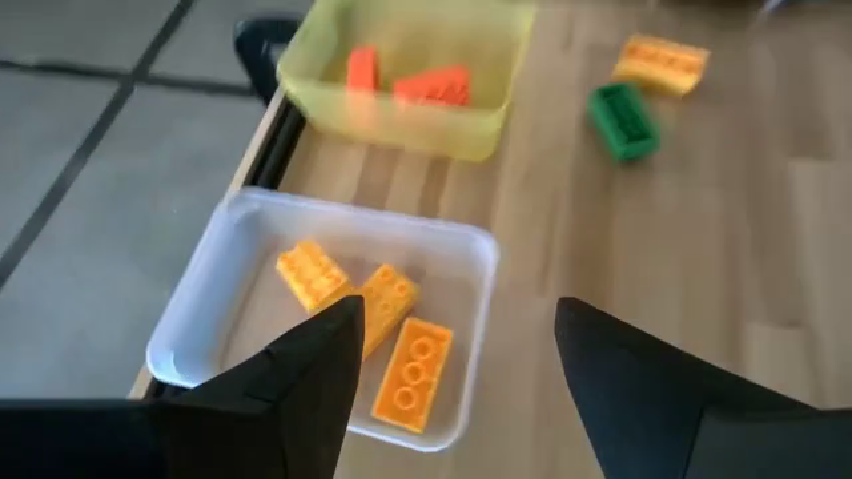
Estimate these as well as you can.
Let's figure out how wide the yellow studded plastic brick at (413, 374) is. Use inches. 1.3 inches, roughly.
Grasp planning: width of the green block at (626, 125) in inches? I'd estimate 1.6 inches.
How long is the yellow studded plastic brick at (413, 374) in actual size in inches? Around 2.6 inches, longest side.
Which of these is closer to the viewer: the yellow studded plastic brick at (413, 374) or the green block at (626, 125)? The yellow studded plastic brick is the nearer one.
